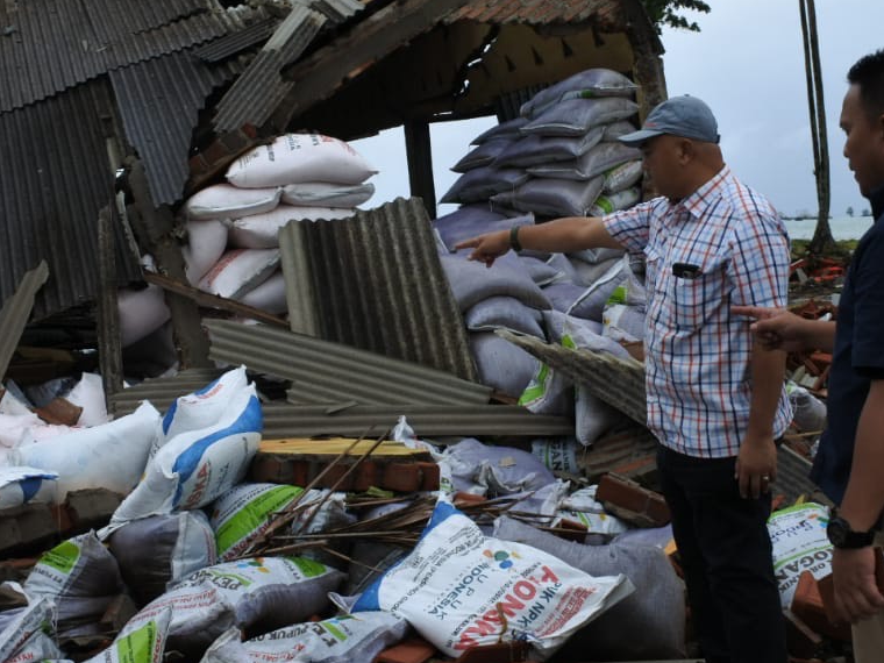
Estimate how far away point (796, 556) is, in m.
4.180
